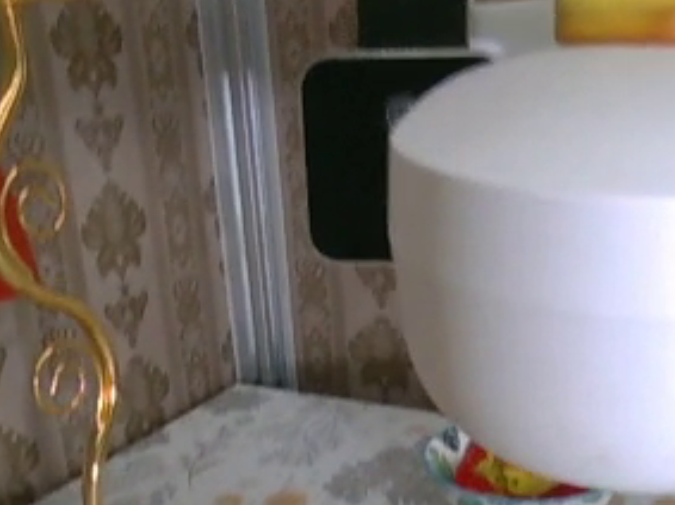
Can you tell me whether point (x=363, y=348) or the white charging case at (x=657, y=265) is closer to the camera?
the white charging case at (x=657, y=265)
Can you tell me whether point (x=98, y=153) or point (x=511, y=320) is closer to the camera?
point (x=511, y=320)
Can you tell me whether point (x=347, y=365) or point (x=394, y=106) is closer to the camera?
point (x=394, y=106)
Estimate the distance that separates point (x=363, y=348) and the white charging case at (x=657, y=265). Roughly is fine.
782 mm
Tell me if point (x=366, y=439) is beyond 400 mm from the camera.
yes
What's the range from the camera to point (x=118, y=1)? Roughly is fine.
716 mm
